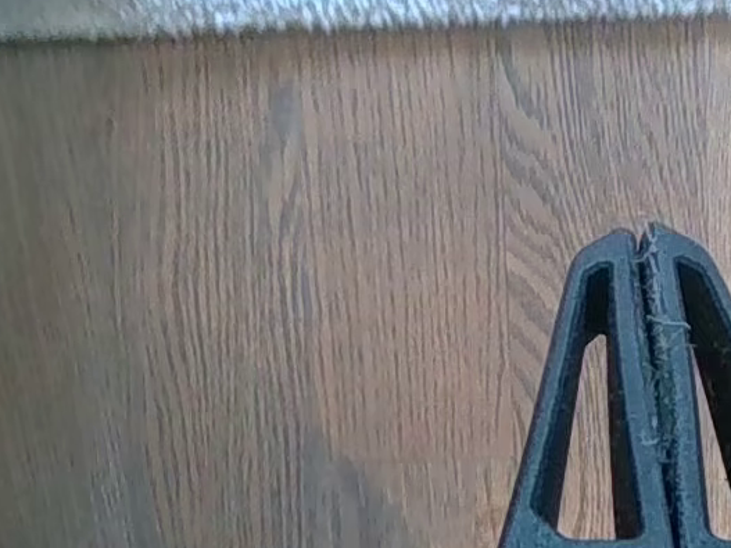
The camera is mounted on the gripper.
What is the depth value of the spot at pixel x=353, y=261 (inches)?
22.7 inches

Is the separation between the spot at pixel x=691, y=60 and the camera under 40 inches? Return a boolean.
True

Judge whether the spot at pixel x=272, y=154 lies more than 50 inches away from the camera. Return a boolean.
False

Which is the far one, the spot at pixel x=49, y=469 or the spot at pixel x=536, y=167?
The spot at pixel x=49, y=469

